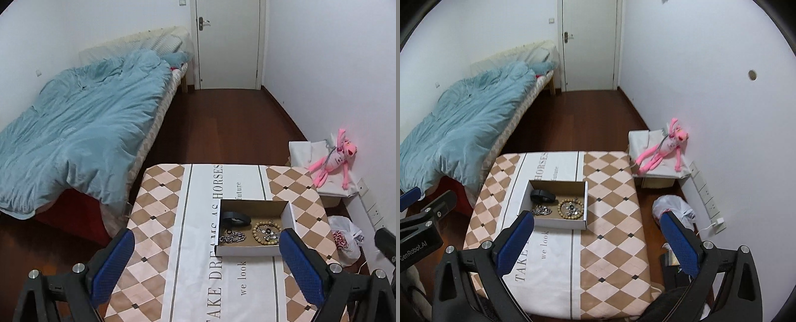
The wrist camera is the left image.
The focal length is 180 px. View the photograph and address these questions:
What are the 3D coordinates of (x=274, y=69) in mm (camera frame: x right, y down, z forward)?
(887, -1107, 1851)

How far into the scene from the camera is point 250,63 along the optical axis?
2.17 metres

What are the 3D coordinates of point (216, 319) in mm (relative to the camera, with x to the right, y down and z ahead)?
(35, 322, 269)

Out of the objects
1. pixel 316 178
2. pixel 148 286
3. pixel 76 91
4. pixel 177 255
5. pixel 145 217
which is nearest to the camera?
pixel 148 286

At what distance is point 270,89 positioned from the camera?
2095mm

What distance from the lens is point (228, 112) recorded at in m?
1.88

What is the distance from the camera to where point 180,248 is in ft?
1.32

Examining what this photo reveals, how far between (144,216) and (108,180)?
147 millimetres

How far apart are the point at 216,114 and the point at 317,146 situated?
3.582 feet

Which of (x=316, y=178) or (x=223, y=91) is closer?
(x=316, y=178)

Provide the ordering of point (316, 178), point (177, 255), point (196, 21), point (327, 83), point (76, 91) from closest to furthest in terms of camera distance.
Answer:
point (177, 255) < point (316, 178) < point (327, 83) < point (76, 91) < point (196, 21)

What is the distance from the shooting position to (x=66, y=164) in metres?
0.43

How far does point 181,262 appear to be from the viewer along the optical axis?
37.7 cm

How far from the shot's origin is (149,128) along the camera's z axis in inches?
31.33

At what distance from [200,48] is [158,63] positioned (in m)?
0.97

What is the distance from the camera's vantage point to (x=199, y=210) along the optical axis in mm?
486

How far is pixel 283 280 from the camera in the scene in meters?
0.32

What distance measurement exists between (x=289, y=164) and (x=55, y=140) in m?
1.32

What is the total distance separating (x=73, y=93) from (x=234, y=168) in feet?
5.30

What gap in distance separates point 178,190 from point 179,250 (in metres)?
0.19

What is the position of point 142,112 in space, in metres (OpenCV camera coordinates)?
(-0.239, -0.215, 0.757)
